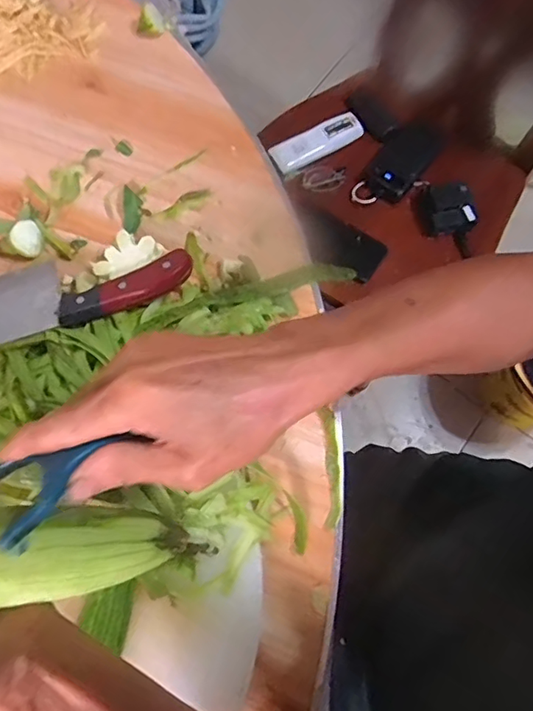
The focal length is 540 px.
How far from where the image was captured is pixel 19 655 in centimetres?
27.5

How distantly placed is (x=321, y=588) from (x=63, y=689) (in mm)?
207

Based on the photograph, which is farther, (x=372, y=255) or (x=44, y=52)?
(x=372, y=255)

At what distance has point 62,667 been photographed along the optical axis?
0.289 m

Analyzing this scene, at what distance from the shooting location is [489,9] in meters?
1.077

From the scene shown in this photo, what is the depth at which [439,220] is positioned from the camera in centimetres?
81.5

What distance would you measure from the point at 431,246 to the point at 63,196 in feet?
1.732

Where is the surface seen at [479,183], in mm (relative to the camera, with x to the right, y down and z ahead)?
(324, -261, 825)

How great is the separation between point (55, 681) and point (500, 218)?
80.0 centimetres

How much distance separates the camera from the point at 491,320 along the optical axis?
351mm

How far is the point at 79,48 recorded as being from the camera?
0.556 m

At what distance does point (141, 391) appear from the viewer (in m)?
0.259

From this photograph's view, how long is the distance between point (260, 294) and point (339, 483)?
173mm

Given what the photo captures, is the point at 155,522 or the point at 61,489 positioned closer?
the point at 61,489

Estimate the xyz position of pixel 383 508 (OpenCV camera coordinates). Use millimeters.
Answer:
(111, 145, 515)

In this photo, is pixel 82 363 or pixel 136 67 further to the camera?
pixel 136 67

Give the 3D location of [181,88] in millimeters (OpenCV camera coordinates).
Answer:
(-86, -270, 549)

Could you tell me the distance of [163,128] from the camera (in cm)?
54.1

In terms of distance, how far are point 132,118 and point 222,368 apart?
37.9 cm

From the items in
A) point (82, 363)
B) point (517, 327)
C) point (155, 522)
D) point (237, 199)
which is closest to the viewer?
point (155, 522)

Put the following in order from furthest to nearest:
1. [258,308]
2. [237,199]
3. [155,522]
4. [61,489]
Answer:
[237,199] → [258,308] → [155,522] → [61,489]

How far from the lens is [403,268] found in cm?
80.3

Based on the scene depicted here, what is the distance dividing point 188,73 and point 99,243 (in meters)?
0.200
